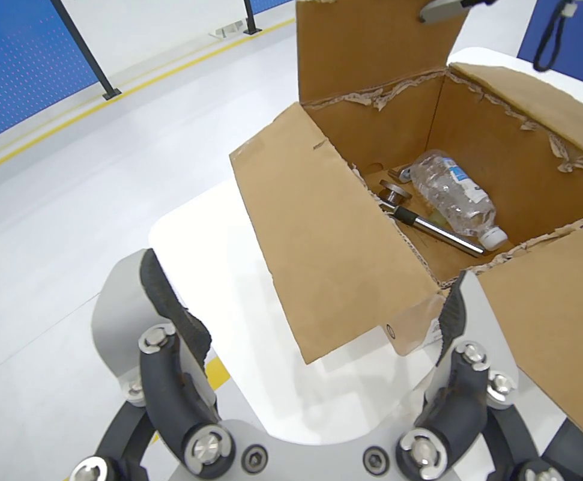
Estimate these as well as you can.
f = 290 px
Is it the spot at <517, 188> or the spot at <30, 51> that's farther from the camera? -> The spot at <30, 51> is farther.
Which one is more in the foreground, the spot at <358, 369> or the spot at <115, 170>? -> The spot at <358, 369>, by the look of it.
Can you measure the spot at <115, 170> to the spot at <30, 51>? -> approx 117.3cm
